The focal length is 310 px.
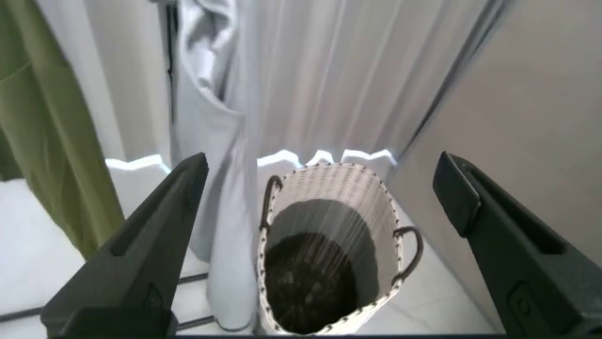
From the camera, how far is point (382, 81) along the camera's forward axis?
1.329 metres

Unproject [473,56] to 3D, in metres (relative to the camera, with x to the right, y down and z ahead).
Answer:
(0.698, -0.439, 1.177)

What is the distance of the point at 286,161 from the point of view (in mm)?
1533

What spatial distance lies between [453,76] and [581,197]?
71.0 centimetres

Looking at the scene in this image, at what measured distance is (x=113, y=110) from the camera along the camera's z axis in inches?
43.96

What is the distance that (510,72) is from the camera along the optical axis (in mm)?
1044

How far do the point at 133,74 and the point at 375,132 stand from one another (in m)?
1.113

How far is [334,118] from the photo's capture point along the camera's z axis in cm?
140.3

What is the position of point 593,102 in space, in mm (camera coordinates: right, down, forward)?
(844, -188, 842)

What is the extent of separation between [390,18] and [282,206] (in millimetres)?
816

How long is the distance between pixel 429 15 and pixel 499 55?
0.300 meters

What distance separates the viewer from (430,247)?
1.329 meters

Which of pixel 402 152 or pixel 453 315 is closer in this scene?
pixel 453 315

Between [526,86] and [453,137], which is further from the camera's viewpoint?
[453,137]

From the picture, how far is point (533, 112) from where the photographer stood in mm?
980

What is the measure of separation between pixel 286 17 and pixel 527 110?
87.1 cm

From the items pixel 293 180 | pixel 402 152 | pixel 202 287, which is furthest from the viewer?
pixel 402 152

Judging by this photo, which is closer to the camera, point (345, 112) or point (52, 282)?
point (52, 282)

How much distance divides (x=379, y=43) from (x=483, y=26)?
1.617ft

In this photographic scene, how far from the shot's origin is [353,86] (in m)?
1.298

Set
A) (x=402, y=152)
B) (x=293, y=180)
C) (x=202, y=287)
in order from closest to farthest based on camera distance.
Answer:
(x=293, y=180) → (x=202, y=287) → (x=402, y=152)

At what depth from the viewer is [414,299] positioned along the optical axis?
1115 millimetres

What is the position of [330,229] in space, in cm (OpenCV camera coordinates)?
(11.7, 20.9, 104.4)
